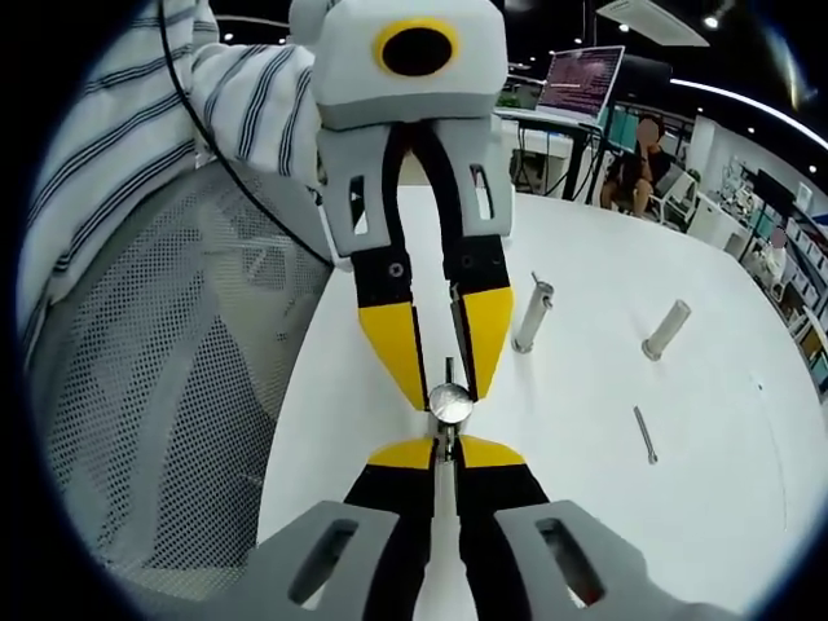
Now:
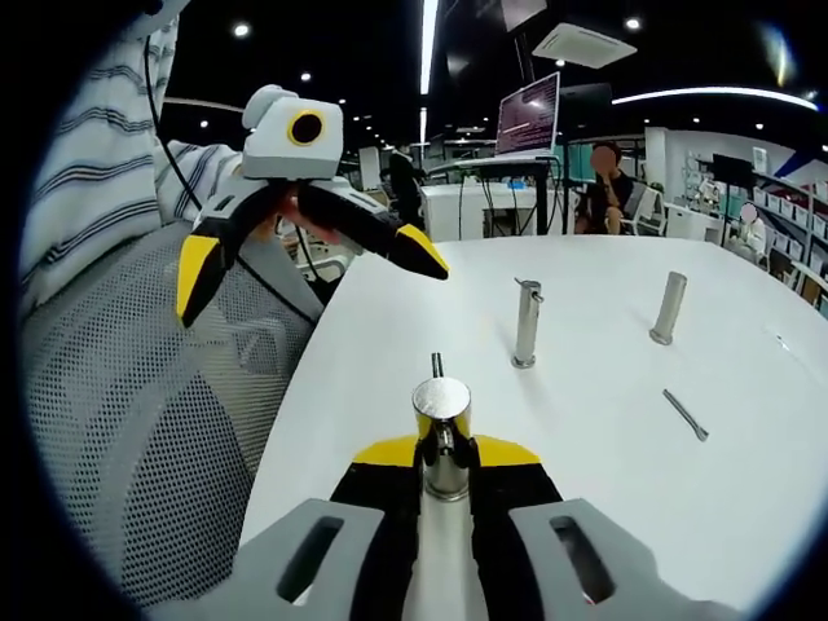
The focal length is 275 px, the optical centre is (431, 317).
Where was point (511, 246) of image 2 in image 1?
[537, 209]
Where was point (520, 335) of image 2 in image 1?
[525, 323]
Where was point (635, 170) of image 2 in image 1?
[676, 149]
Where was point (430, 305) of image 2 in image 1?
hidden
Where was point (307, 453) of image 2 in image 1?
[324, 409]
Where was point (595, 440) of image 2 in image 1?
[563, 438]
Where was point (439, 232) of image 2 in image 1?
hidden
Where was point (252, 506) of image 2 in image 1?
[276, 456]
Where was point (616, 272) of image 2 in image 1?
[631, 265]
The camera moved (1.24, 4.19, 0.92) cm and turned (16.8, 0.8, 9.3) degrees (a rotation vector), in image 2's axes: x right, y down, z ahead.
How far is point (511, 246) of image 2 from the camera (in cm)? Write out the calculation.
In image 1: (537, 209)
Lens distortion: too large to triangulate
Depth ≈ 47.0 cm
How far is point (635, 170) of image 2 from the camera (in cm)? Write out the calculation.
In image 1: (676, 149)
Lens distortion: too large to triangulate
Depth ≈ 380.2 cm
